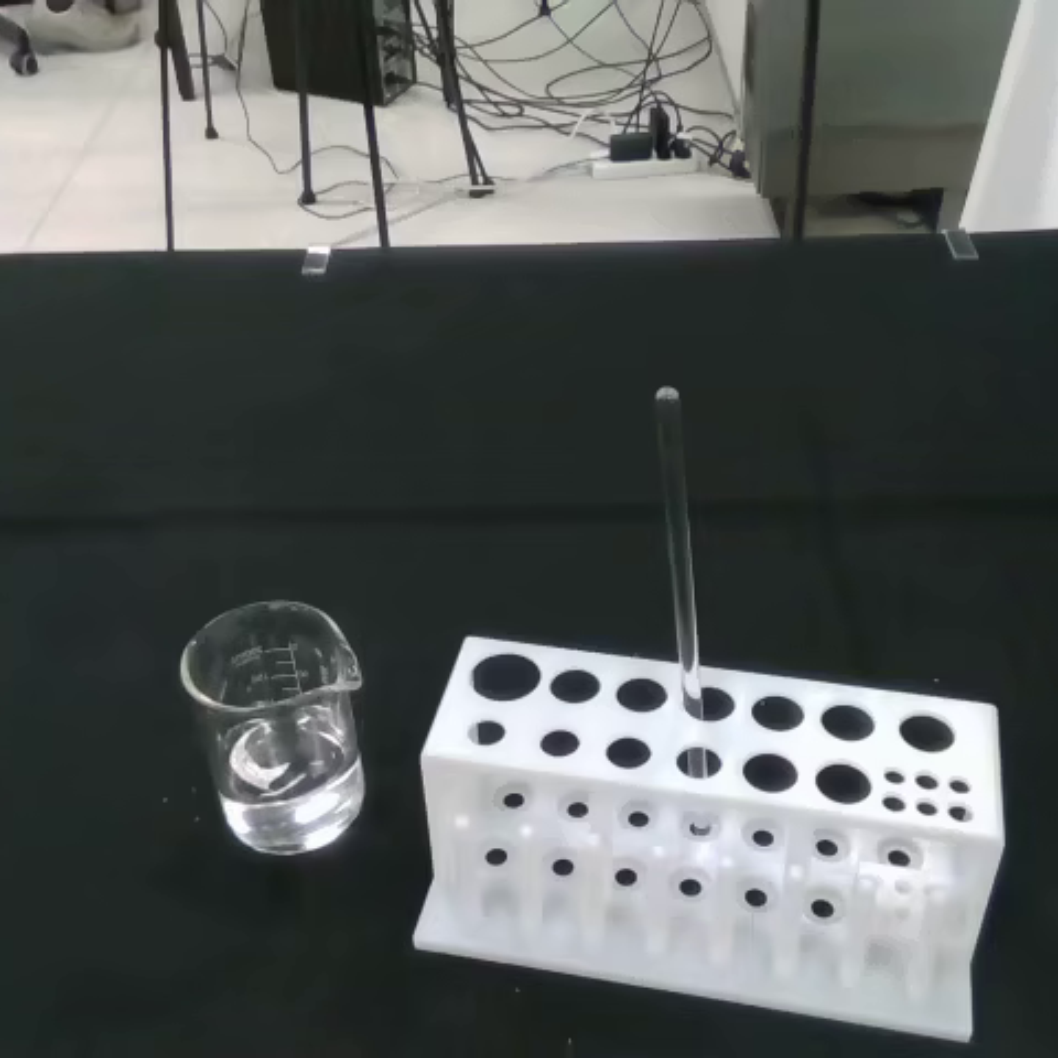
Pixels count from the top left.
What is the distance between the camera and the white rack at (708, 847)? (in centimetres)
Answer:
54.1 cm.
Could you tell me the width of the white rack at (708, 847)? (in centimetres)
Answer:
13.3 cm.
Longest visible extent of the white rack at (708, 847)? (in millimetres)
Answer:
227 mm.
